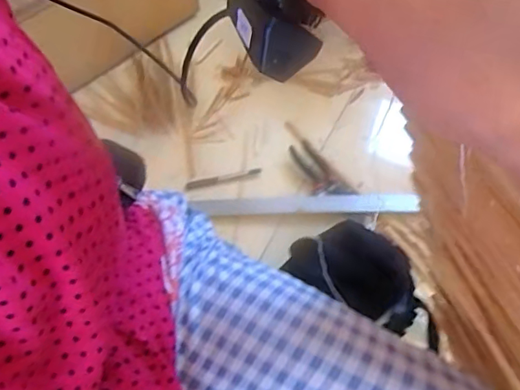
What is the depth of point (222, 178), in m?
0.94
